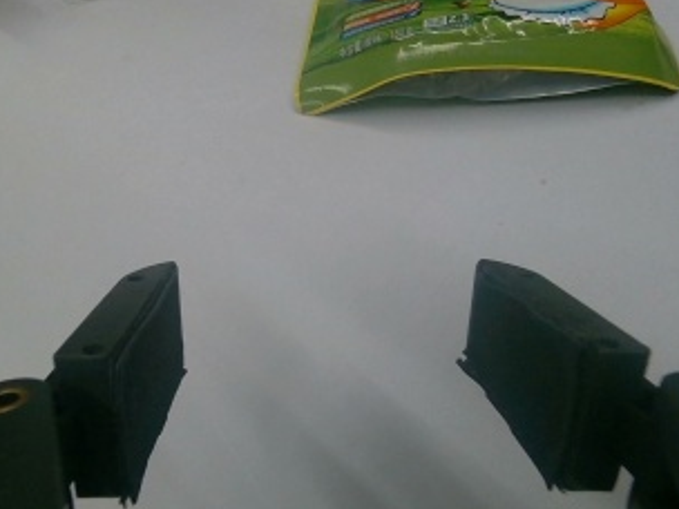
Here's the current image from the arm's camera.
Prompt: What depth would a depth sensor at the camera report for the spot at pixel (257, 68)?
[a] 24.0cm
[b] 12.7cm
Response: [a] 24.0cm

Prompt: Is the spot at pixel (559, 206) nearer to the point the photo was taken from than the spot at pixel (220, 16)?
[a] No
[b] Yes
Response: [b] Yes

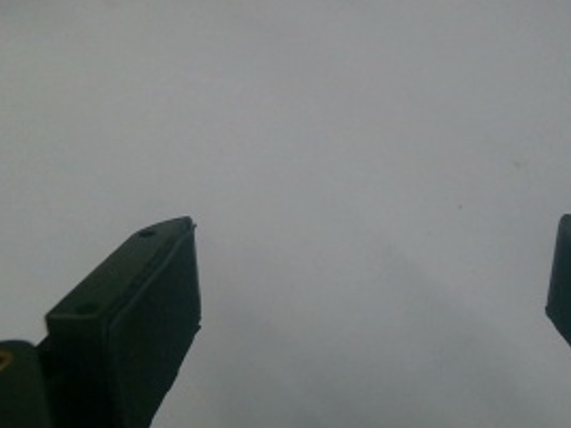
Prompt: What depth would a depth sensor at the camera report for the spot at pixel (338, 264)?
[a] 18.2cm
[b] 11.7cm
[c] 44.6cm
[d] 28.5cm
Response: [a] 18.2cm

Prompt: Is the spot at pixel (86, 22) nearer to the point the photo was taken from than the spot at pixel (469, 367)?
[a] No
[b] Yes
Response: [a] No

